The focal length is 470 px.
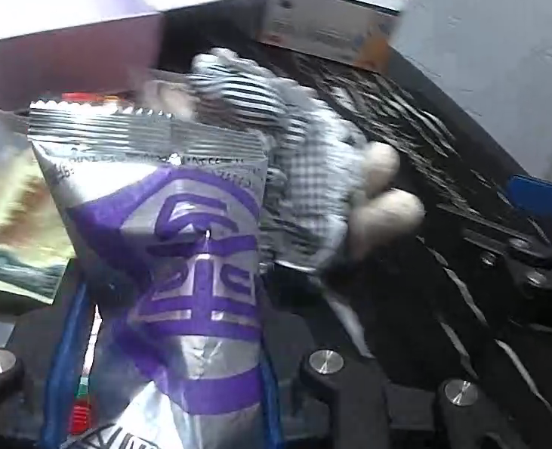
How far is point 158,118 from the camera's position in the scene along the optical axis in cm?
10.4

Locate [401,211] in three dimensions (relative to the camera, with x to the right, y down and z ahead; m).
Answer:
(0.061, -0.005, 0.217)

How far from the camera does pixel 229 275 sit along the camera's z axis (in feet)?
0.281

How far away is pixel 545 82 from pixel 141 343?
0.659m

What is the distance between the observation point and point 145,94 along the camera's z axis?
10.53 inches

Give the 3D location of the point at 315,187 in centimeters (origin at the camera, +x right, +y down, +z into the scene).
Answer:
(1.7, -1.6, 20.4)

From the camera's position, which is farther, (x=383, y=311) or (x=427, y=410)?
(x=383, y=311)

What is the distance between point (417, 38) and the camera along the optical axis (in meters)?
0.657

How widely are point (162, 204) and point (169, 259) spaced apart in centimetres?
1.2

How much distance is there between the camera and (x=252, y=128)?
0.202 meters

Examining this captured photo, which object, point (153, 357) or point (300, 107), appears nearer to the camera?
point (153, 357)

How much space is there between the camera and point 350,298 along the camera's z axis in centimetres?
24.2

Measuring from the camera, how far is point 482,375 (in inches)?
9.21

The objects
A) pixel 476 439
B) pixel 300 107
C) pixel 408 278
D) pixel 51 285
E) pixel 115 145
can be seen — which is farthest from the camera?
pixel 408 278

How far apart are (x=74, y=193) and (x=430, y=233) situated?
24.9cm

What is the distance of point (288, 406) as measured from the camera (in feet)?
0.258

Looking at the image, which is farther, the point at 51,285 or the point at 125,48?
the point at 125,48

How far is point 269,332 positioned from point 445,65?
64.9 centimetres

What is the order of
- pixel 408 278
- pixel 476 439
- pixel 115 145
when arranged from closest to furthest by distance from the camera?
pixel 476 439 → pixel 115 145 → pixel 408 278

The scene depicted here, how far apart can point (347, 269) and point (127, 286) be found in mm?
180

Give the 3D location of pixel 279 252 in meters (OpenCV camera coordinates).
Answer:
(0.002, 0.013, 0.218)

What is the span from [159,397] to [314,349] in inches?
1.31

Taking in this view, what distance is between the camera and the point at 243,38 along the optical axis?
388 millimetres
